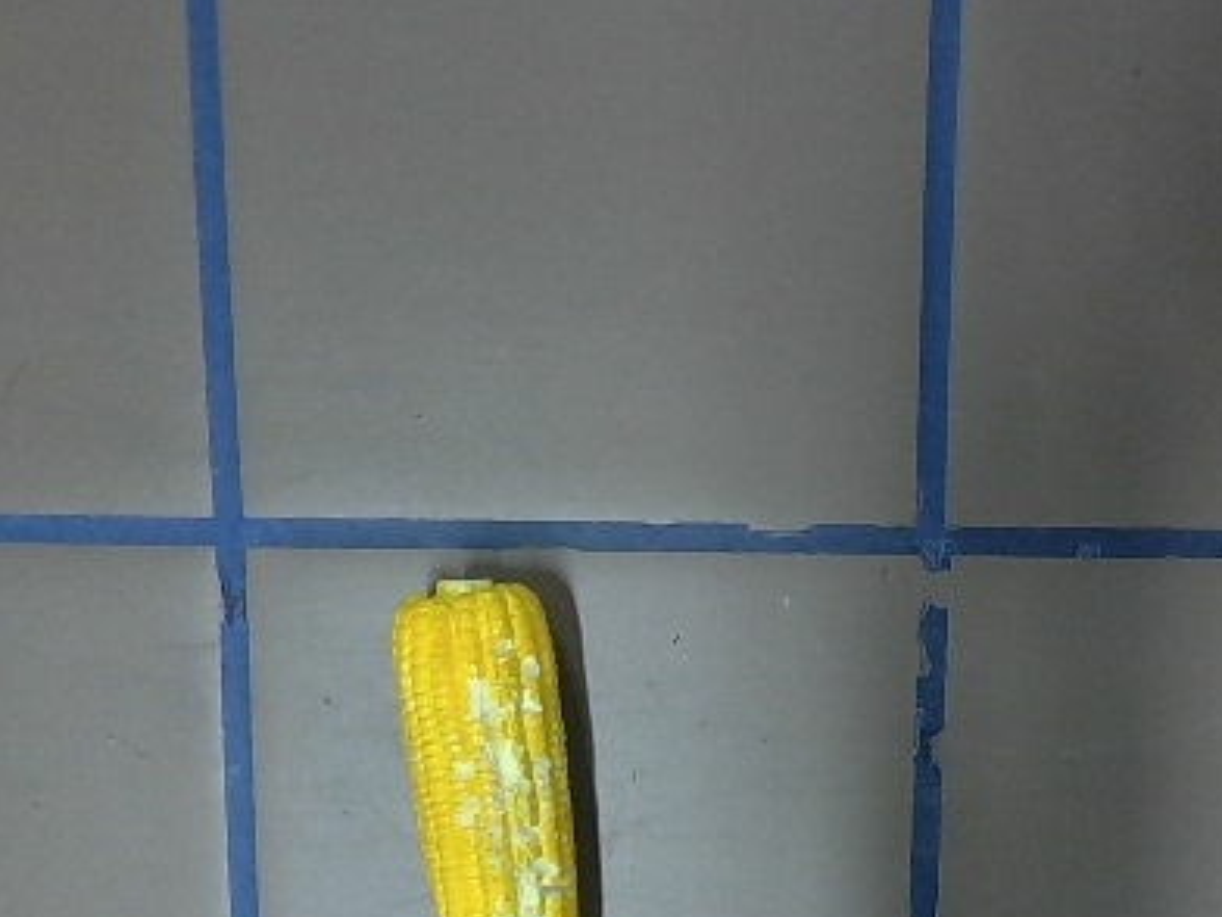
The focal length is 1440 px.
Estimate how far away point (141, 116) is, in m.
0.469
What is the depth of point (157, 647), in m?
0.497
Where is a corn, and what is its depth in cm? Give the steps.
Position in the image: (475, 656)
Edges: (425, 860), (573, 838)
Apparent size = sqrt((573 - 425)**2 + (860 - 838)**2) = 150 px
Real size ~ 4.9 cm
Depth = focal length * real size / apparent size = 1440 * 4.9 / 150 = 47.0 cm
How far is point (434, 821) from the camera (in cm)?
47.6
